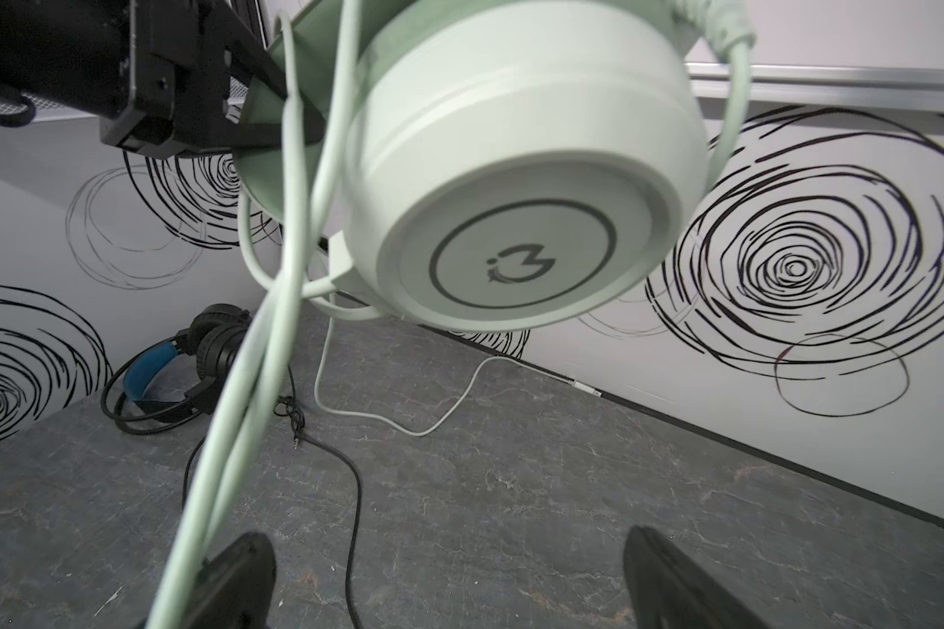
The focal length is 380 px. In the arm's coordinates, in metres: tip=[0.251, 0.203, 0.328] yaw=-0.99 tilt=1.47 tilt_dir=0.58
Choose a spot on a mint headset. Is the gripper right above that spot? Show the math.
Mint headset: pixel (522, 192)
Where the gripper would land: below the image
Error right in the image ≈ 0.017 m
Error up in the image ≈ 0.031 m
Image right, in the arm's axes = (cos(yaw), sin(yaw)) = (cos(-0.99), sin(-0.99)) = (0.549, -0.836)
Image up, in the arm's axes = (-sin(yaw), cos(yaw)) = (0.836, 0.549)
Move = error right · image right + error up · image up = 0.017 · (0.549, -0.836) + 0.031 · (0.836, 0.549) = (0.035, 0.003) m
Target = tip + move = (0.251, 0.203) + (0.035, 0.003) = (0.286, 0.206) m
Length of the move = √(0.035² + 0.003²) = 0.035 m
Lined up (within 0.02 m)? 0.035 ≥ 0.02, so no
